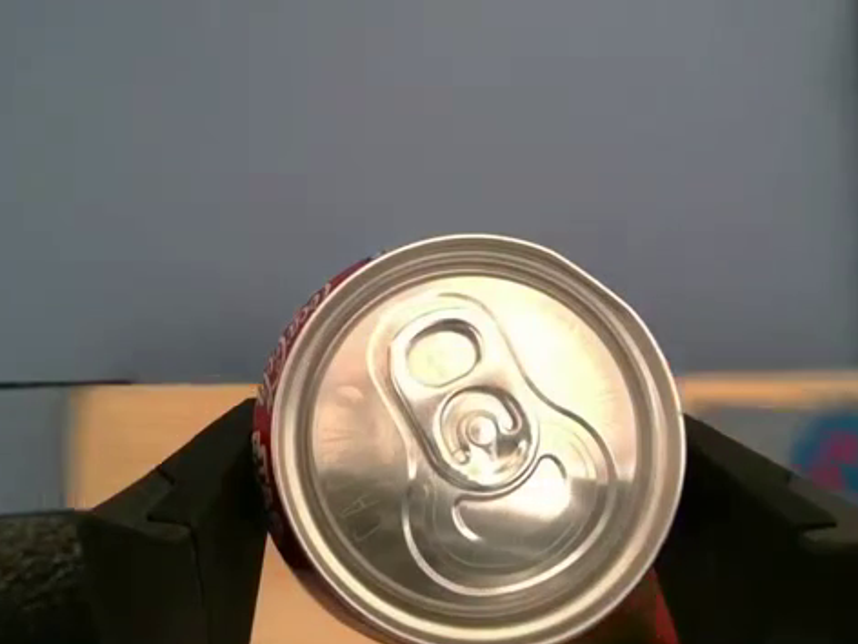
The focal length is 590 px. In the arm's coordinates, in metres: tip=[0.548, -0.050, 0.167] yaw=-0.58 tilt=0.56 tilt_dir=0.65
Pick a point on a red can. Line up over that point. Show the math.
Red can: at (477, 444)
Where the gripper would land: (458, 429)
Gap right in the image ≈ -0.008 m, ignoring height (the point only appears right of the landing spot because of the viewpoint)
Gap up in the image ≈ -0.002 m
Image right, in the arm's axes = (cos(yaw), sin(yaw)) = (cos(-0.58), sin(-0.58)) = (0.836, -0.548)
Image up, in the arm's axes = (-sin(yaw), cos(yaw)) = (0.548, 0.836)
Move = gap right × image right + gap up × image up = -0.008 × (0.836, -0.548) + (-0.002) × (0.548, 0.836) = (-0.008, 0.003) m
Target = tip + move = (0.548, -0.050) + (-0.008, 0.003) = (0.540, -0.047) m
Distance to move = √((-0.008)² + 0.003²) = 0.009 m
Lined up before moving (within 0.02 m)? 0.009 < 0.02, so yes
